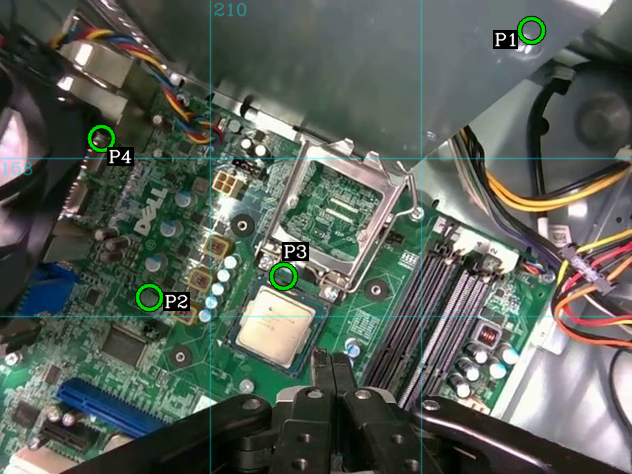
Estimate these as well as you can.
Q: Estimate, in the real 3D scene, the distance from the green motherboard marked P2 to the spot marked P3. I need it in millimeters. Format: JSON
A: {"answer_mm": 72}
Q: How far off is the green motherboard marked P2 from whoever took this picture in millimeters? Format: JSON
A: {"answer_mm": 204}
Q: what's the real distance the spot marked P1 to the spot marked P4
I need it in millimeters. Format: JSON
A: {"answer_mm": 197}
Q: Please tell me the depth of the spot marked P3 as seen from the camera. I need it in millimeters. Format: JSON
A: {"answer_mm": 201}
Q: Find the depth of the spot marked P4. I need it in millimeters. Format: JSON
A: {"answer_mm": 197}
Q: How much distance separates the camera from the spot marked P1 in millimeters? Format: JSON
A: {"answer_mm": 65}
